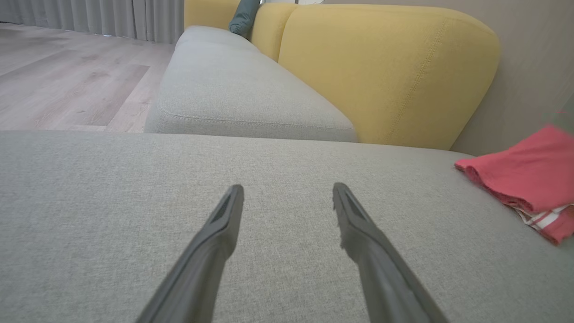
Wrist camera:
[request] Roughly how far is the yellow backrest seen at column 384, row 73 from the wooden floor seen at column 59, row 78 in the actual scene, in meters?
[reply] 1.840 meters.
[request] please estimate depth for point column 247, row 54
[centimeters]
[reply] 118.7 centimeters.
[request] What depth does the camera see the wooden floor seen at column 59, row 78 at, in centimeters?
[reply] 134.9 centimeters.
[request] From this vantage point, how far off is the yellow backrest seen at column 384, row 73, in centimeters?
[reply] 64.5 centimeters.
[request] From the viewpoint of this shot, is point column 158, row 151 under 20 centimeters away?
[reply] No.
